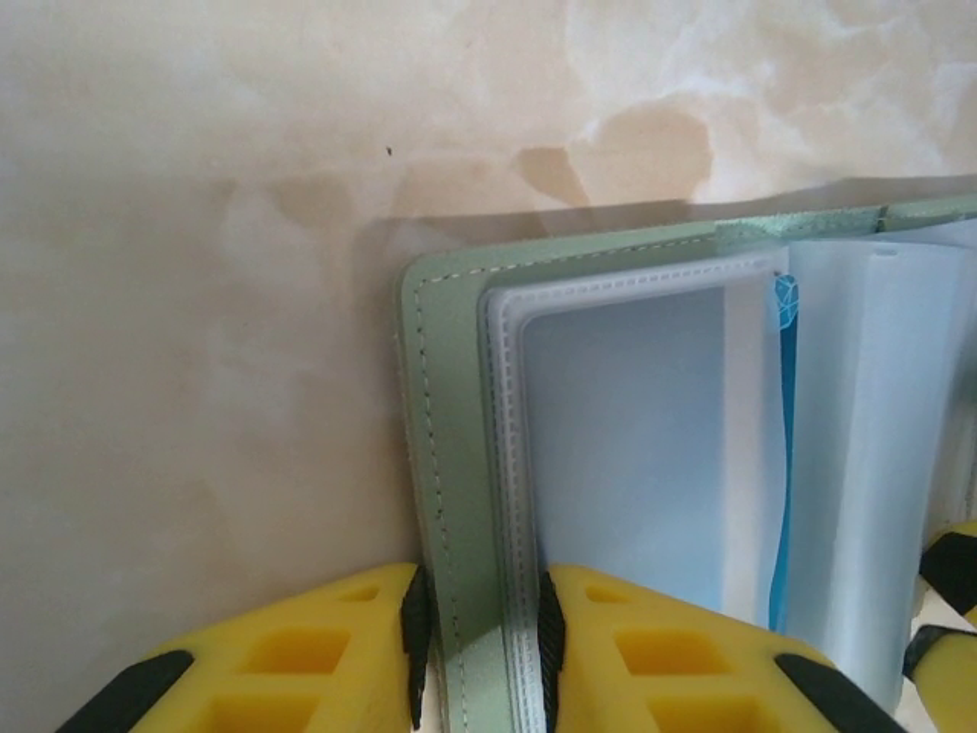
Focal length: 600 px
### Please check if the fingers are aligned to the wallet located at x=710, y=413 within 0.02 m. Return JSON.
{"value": false}

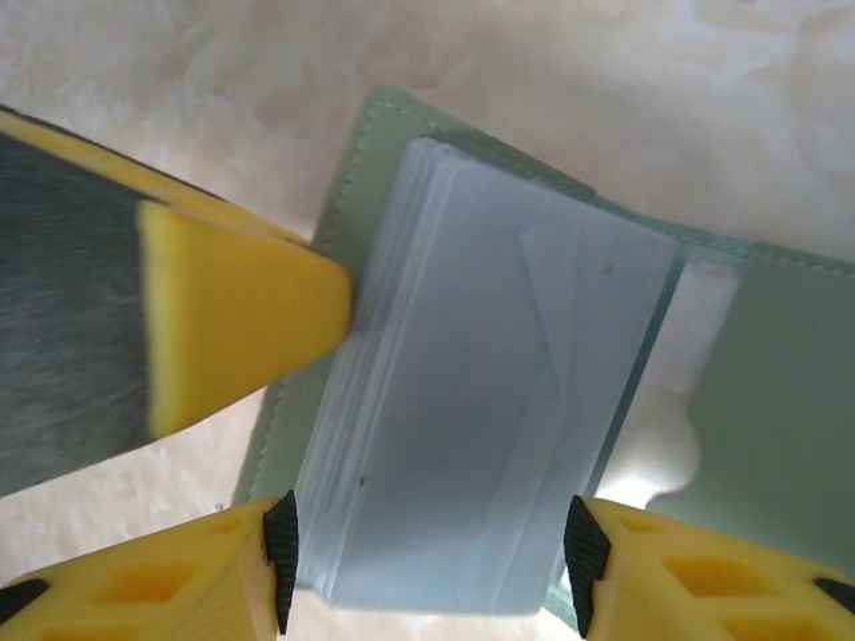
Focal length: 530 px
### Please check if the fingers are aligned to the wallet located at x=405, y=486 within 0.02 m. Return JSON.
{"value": true}

